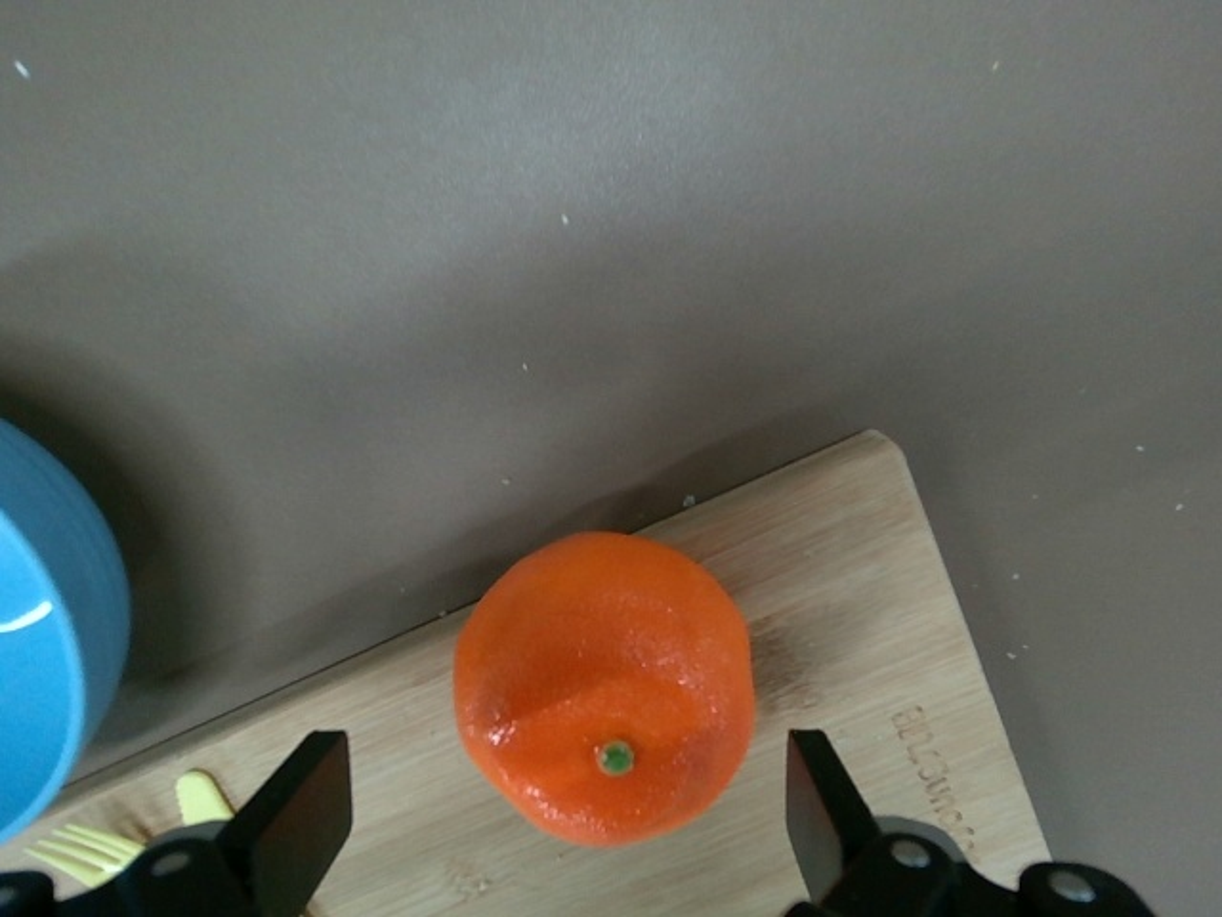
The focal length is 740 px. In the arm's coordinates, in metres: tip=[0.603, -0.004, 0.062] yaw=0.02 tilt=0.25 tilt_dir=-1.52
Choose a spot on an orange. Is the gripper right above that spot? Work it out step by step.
Orange: at (604, 696)
Going straight down, the gripper lands at: (570, 746)
Error right in the image ≈ 0.008 m
Error up in the image ≈ 0.014 m
Image right, in the arm's axes = (cos(yaw), sin(yaw)) = (cos(0.02), sin(0.02)) = (1.000, 0.020)
Image up, in the arm's axes = (-sin(yaw), cos(yaw)) = (-0.020, 1.000)
Move = error right * image right + error up * image up = 0.008 * (1.000, 0.020) + 0.014 * (-0.020, 1.000) = (0.008, 0.014) m
Target = tip + move = (0.603, -0.004) + (0.008, 0.014) = (0.611, 0.010) m
Length of the move = sqrt(0.008^2 + 0.014^2) = 0.016 m
Lined up (within 0.02 m)? 0.016 < 0.02, so yes
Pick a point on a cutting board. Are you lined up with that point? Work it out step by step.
Cutting board: at (825, 553)
Going straight down, the gripper lands at: (570, 746)
Error right in the image ≈ 0.070 m
Error up in the image ≈ 0.019 m
Image right, in the arm's axes = (cos(yaw), sin(yaw)) = (cos(0.02), sin(0.02)) = (1.000, 0.020)
Image up, in the arm's axes = (-sin(yaw), cos(yaw)) = (-0.020, 1.000)
Move = error right * image right + error up * image up = 0.070 * (1.000, 0.020) + 0.019 * (-0.020, 1.000) = (0.070, 0.020) m
Target = tip + move = (0.603, -0.004) + (0.070, 0.020) = (0.673, 0.016) m
Length of the move = sqrt(0.070^2 + 0.020^2) = 0.073 m
Lined up (within 0.02 m)? 0.073 >= 0.02, so no
